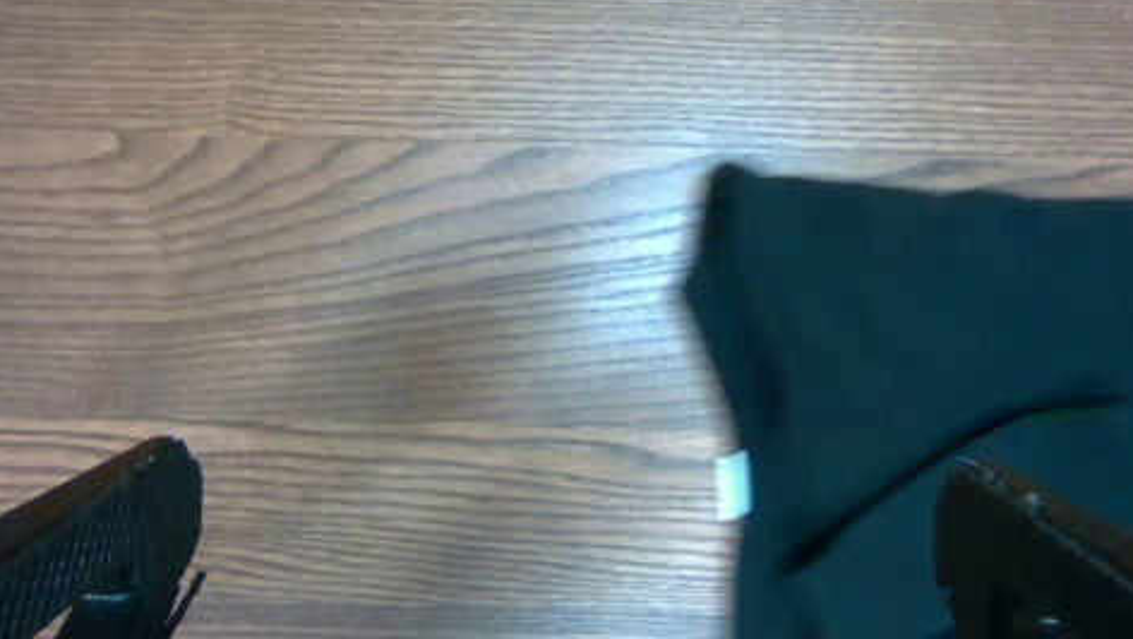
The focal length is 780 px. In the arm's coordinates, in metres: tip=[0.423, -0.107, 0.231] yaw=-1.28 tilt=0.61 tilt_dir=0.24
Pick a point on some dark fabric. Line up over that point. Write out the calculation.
Dark fabric: pixel (1086, 339)
Where the gripper would land: (550, 375)
Error right in the image ~ 0.227 m
Error up in the image ~ 0.016 m
Image right, in the arm's axes = (cos(yaw), sin(yaw)) = (cos(-1.28), sin(-1.28)) = (0.287, -0.958)
Image up, in the arm's axes = (-sin(yaw), cos(yaw)) = (0.958, 0.287)
Move = error right * image right + error up * image up = 0.227 * (0.287, -0.958) + 0.016 * (0.958, 0.287) = (0.080, -0.213) m
New position = tip + move = (0.423, -0.107) + (0.080, -0.213) = (0.503, -0.320) m
Length of the move = sqrt(0.080**2 + (-0.213)**2) = 0.228 m
Lined up already (within 0.02 m)? 0.228 >= 0.02, so no
